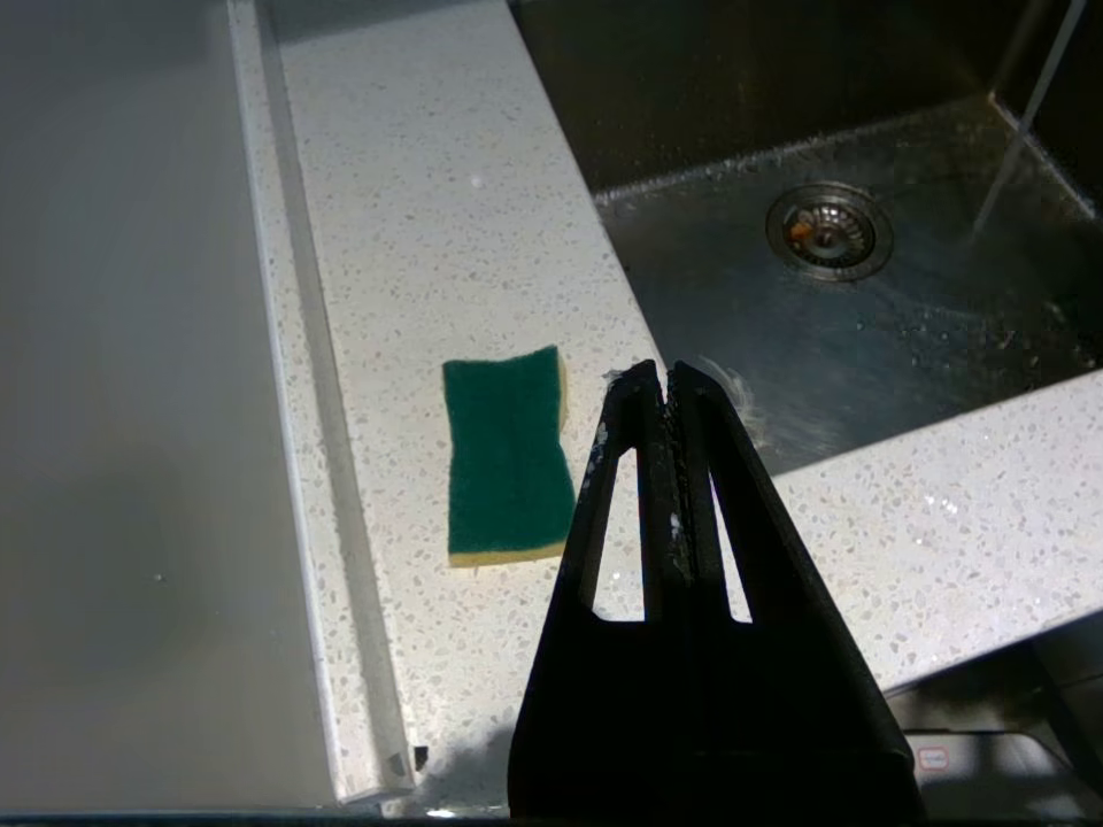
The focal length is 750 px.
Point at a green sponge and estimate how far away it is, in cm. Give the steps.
Location: (510, 492)
Edge pixels: (452, 457), (563, 454)
Size in pixels = √((563 − 452)² + (457 − 454)²) = 111 px
True size ≈ 5.2 cm
Distance from the camera = focal length × true size / size in pixels = 750 × 5.2 / 111 = 35.1 cm
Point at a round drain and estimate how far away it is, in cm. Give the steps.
Location: (826, 219)
Edge pixels: (766, 232), (891, 232)
Size in pixels = 891 − 766 = 125 px
True size ≈ 11.9 cm
Distance from the camera = focal length × true size / size in pixels = 750 × 11.9 / 125 = 71.4 cm
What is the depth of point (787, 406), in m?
0.610
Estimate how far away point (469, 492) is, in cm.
33.2
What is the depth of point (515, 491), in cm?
32.8
